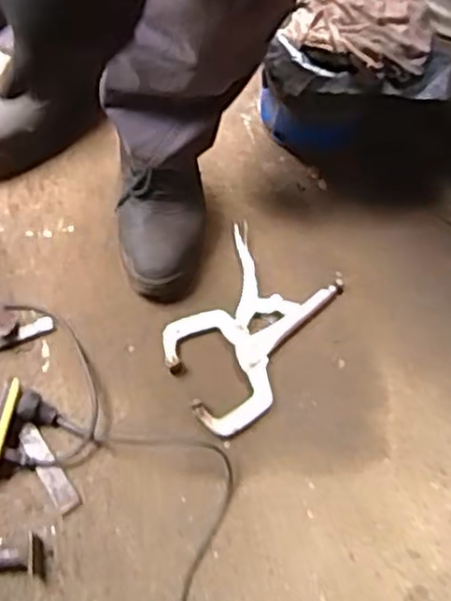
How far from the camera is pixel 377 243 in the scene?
1.005 metres

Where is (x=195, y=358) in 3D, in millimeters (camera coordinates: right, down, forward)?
(-40, 77, 933)

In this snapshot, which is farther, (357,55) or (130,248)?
(130,248)

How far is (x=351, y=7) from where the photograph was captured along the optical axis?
829mm

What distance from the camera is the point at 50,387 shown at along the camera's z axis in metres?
0.928

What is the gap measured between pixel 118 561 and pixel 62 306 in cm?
34.1

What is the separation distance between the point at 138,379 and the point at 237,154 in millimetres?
356

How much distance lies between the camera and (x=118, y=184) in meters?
1.010

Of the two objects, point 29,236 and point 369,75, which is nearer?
point 369,75

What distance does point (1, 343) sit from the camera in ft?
3.049

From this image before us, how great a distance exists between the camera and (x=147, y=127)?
80.7cm

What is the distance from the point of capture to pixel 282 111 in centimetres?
99.0

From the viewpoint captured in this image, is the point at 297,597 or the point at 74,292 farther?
the point at 74,292

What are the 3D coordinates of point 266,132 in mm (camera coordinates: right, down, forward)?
(60, -247, 1045)

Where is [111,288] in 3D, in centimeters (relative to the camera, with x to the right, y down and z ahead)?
(-15.8, -1.6, 97.9)

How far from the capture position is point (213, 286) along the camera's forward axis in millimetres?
970

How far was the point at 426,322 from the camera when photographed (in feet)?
3.184

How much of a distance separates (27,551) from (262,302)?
1.411 ft

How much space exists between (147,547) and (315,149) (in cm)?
60.5

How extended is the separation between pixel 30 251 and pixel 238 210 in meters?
0.297

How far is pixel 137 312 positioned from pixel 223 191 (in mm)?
213
